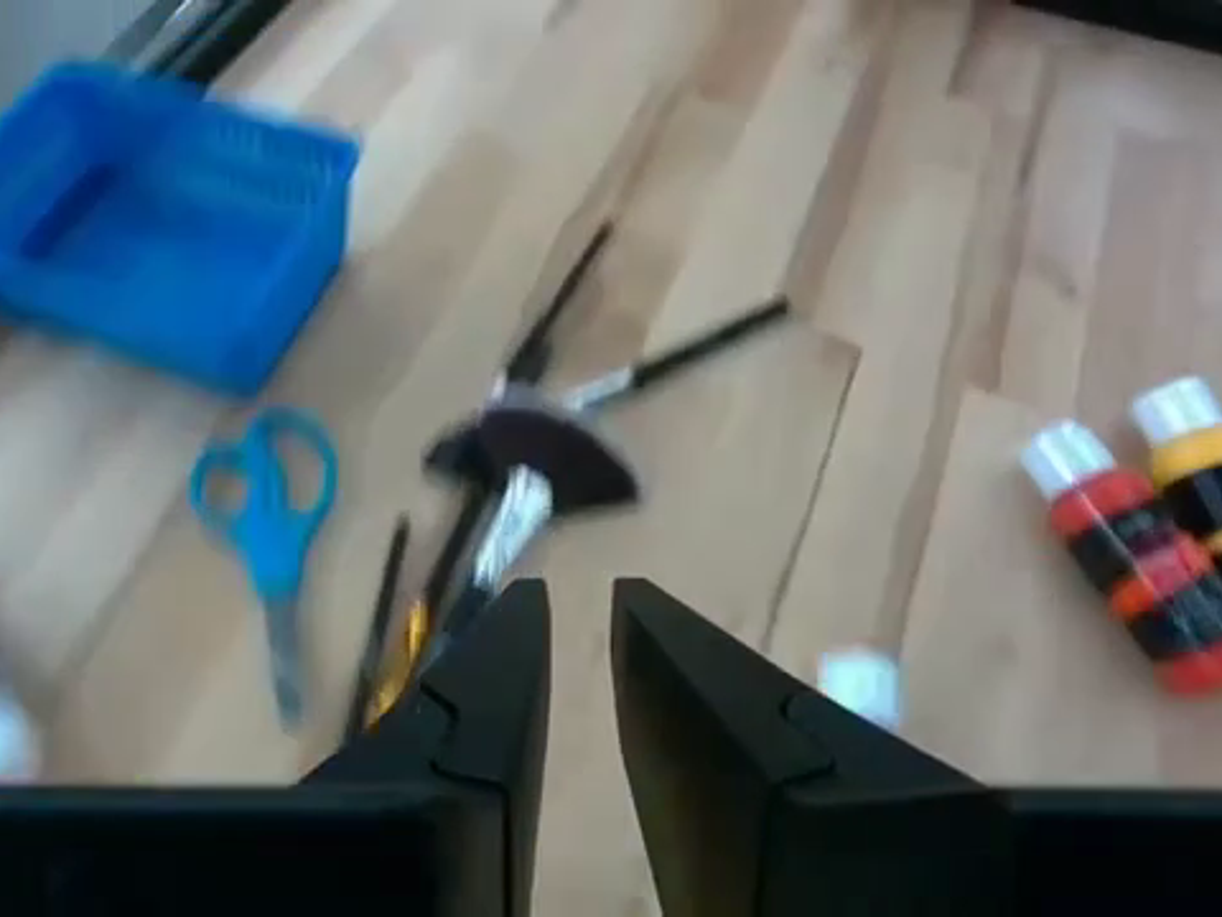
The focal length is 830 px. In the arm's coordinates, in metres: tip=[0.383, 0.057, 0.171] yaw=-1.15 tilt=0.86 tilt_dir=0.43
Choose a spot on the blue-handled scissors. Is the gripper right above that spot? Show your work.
Blue-handled scissors: at (266, 526)
Spot straight below the gripper: (547, 798)
Offset right in the picture ≈ -0.104 m
Offset up in the picture ≈ 0.096 m
Picture right, in the arm's axes = (cos(yaw), sin(yaw)) = (cos(-1.15), sin(-1.15)) = (0.408, -0.913)
Picture up, in the arm's axes = (-sin(yaw), cos(yaw)) = (0.913, 0.408)
Move = offset right · picture right + offset up · picture up = -0.104 · (0.408, -0.913) + 0.096 · (0.913, 0.408) = (0.045, 0.134) m
Goal = tip + move = (0.383, 0.057) + (0.045, 0.134) = (0.428, 0.191) m
Length of the move = √(0.045² + 0.134²) = 0.141 m
Lined up (within 0.02 m)? 0.141 ≥ 0.02, so no
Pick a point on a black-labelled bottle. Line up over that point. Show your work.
Black-labelled bottle: at (1195, 627)
Spot straight below the gripper: (547, 798)
Offset right in the picture ≈ 0.214 m
Offset up in the picture ≈ 0.047 m
Picture right, in the arm's axes = (cos(yaw), sin(yaw)) = (cos(-1.15), sin(-1.15)) = (0.408, -0.913)
Picture up, in the arm's axes = (-sin(yaw), cos(yaw)) = (0.913, 0.408)
Move = offset right · picture right + offset up · picture up = 0.214 · (0.408, -0.913) + 0.047 · (0.913, 0.408) = (0.130, -0.176) m
Goal = tip + move = (0.383, 0.057) + (0.130, -0.176) = (0.513, -0.119) m
Length of the move = √(0.130² + (-0.176)²) = 0.219 m
Lined up already (within 0.02 m)? 0.219 ≥ 0.02, so no
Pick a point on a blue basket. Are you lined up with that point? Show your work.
Blue basket: at (136, 212)
Spot straight below the gripper: (547, 798)
Offset right in the picture ≈ -0.189 m
Offset up in the picture ≈ 0.260 m
Picture right, in the arm's axes = (cos(yaw), sin(yaw)) = (cos(-1.15), sin(-1.15)) = (0.408, -0.913)
Picture up, in the arm's axes = (-sin(yaw), cos(yaw)) = (0.913, 0.408)
Move = offset right · picture right + offset up · picture up = -0.189 · (0.408, -0.913) + 0.260 · (0.913, 0.408) = (0.160, 0.279) m
Goal = tip + move = (0.383, 0.057) + (0.160, 0.279) = (0.543, 0.336) m
Length of the move = √(0.160² + 0.279²) = 0.322 m
Lined up (within 0.02 m)? 0.322 ≥ 0.02, so no
